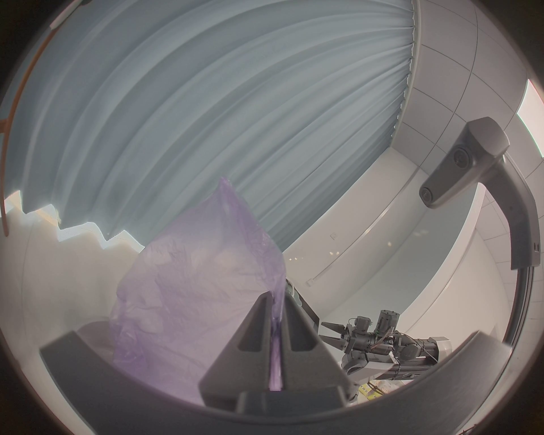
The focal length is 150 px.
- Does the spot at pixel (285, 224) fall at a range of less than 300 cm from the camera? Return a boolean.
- True
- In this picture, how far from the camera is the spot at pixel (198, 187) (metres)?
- 0.566 m.
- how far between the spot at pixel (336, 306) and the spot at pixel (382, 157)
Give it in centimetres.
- 223.2 cm.
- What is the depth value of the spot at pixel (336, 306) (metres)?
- 1.612 m.
